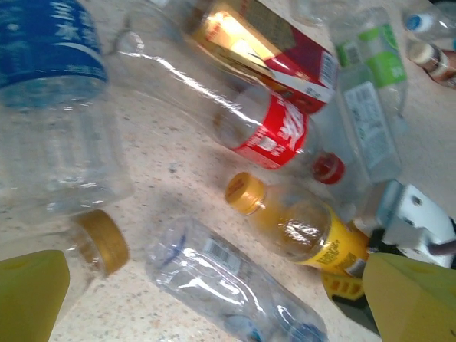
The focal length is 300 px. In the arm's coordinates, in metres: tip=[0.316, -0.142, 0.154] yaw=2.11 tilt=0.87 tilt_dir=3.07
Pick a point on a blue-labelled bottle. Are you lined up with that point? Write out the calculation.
Blue-labelled bottle: pixel (44, 73)
Spot straight below the gripper: (119, 244)
Gap right in the picture ≈ -0.049 m
Gap up in the picture ≈ 0.085 m
Picture right, in the arm's axes = (cos(yaw), sin(yaw)) = (cos(2.11), sin(2.11)) = (-0.513, 0.858)
Picture up, in the arm's axes = (-sin(yaw), cos(yaw)) = (-0.858, -0.513)
Move = gap right · picture right + gap up · picture up = -0.049 · (-0.513, 0.858) + 0.085 · (-0.858, -0.513) = (-0.048, -0.086) m
Target = tip + move = (0.316, -0.142) + (-0.048, -0.086) = (0.268, -0.228) m
Distance to move = √((-0.048)² + (-0.086)²) = 0.098 m
Lined up (within 0.02 m)? 0.098 ≥ 0.02, so no
